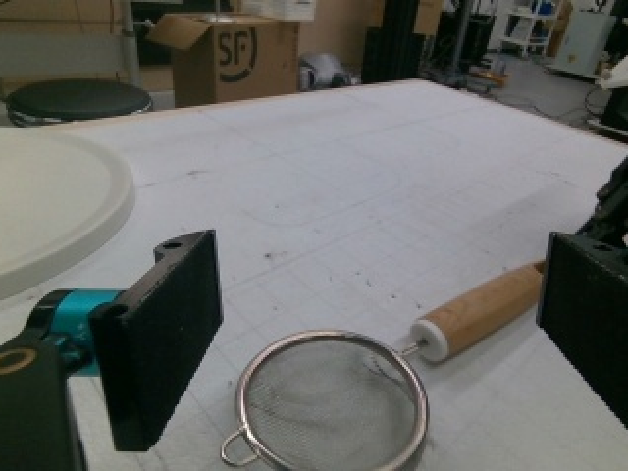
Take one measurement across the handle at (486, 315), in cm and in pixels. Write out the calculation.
True size: about 2.3 cm
Edges: (472, 290), (495, 331)
Size in the image = sqrt((495 - 472)^2 + (331 - 290)^2) = 47 px
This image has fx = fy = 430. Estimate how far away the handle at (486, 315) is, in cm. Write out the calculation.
Distance from the camera = focal length * true size / size in the image = 430 * 2.3 / 47 = 21.0 cm
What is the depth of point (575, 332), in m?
0.089
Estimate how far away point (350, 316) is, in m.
0.215
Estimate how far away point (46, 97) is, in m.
1.029
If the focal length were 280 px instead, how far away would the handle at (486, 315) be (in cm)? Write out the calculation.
Distance from the camera = focal length * true size / size in the image = 280 * 2.3 / 47 = 13.7 cm
